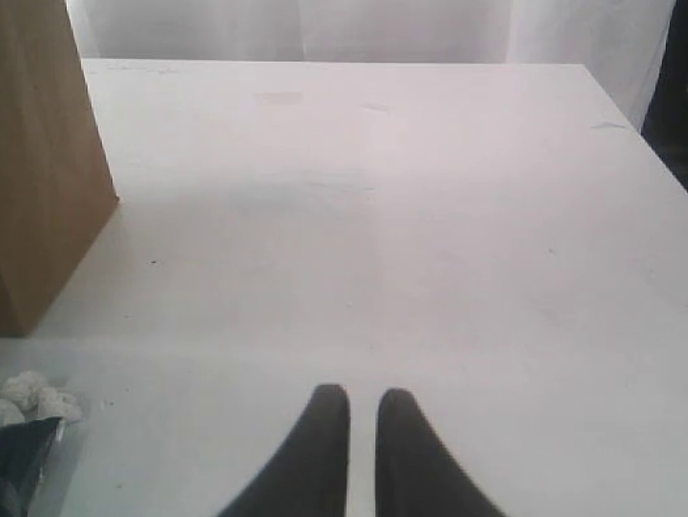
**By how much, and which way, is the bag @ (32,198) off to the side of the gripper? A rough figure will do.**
Probably 0.18 m left.

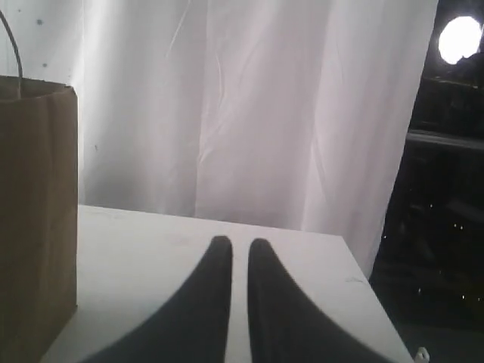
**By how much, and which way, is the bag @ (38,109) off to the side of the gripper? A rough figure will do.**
Probably 0.16 m left.

